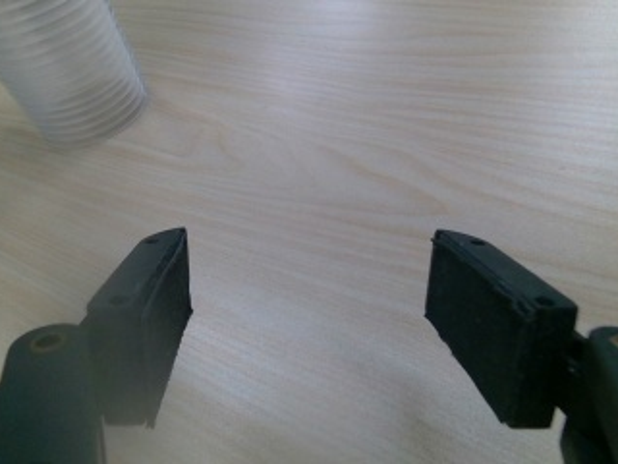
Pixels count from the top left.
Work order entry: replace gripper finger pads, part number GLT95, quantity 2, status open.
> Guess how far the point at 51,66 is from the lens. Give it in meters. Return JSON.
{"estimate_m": 0.189}
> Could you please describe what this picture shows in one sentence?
A close view from a gripper shows its two dark jaws held open over a light wood-grain surface, with a ribbed, translucent cup-like object at the upper left.
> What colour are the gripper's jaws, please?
Black or very dark grey
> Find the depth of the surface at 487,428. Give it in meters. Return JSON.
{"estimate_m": 0.125}
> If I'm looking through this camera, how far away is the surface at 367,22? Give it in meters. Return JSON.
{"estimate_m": 0.270}
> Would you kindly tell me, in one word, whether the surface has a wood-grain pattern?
Yes
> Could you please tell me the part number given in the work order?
GLT95
